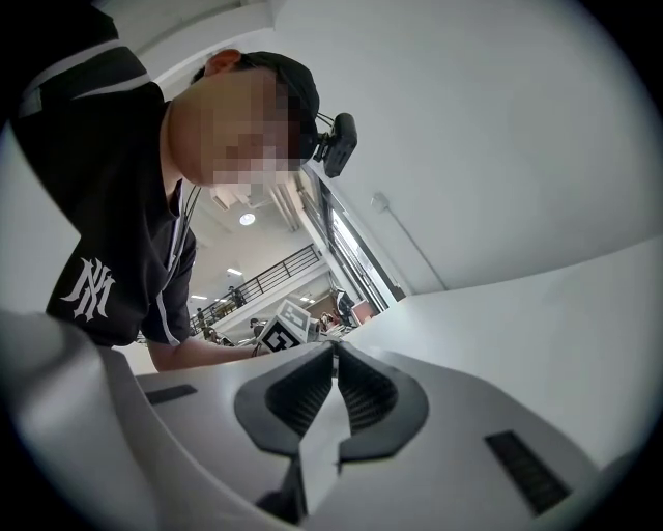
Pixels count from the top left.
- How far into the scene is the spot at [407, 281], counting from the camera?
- Approx. 0.93m.
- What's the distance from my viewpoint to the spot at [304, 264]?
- Approx. 5.48m.
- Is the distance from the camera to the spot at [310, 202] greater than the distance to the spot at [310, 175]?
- Yes.
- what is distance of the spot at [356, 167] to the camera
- Approx. 0.78m.
